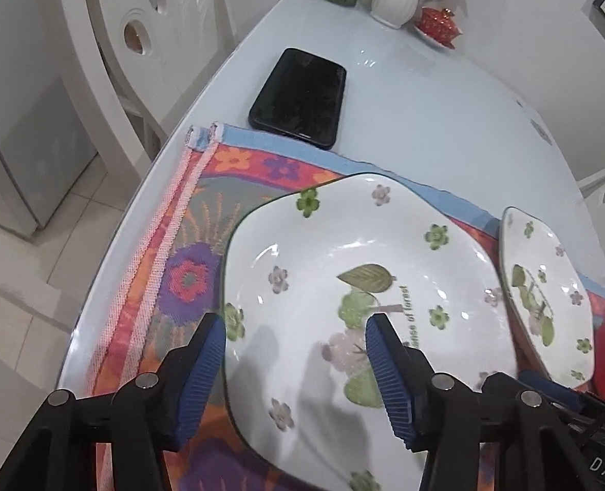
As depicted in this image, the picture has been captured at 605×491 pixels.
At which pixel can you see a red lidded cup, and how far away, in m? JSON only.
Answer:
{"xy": [438, 22], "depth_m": 0.516}

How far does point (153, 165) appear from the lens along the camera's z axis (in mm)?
202

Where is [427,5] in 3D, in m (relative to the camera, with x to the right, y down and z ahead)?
(0.304, -0.571, 0.548)

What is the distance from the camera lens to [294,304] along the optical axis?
0.563 feet

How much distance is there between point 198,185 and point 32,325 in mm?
881

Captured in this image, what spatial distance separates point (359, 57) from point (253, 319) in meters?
0.407

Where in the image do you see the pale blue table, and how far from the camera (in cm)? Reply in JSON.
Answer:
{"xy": [426, 112], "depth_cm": 36.7}

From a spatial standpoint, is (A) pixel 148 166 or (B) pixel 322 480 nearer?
(B) pixel 322 480

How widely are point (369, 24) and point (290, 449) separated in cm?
66.8

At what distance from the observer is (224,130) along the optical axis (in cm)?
22.5

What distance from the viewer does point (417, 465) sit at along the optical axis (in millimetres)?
131

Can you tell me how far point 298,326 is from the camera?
167 millimetres

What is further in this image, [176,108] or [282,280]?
[176,108]

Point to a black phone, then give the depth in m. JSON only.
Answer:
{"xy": [300, 97], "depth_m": 0.276}

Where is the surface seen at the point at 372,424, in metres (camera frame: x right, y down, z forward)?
(0.039, 0.098, 0.150)

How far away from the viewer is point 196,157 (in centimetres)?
20.6

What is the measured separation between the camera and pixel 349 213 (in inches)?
7.68

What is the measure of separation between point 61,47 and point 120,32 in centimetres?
7.3

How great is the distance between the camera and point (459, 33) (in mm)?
531

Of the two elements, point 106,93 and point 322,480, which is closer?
point 322,480
